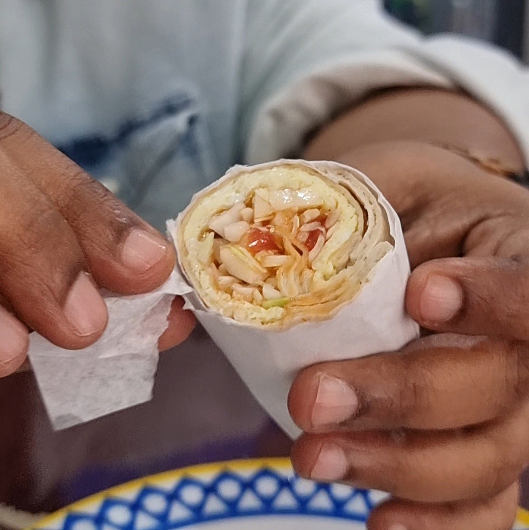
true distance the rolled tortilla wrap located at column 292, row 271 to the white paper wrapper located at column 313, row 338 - 1.8 centimetres
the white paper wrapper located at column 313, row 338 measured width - 5.5 centimetres
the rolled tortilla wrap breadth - 5.5 centimetres
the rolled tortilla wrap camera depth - 23.9 centimetres
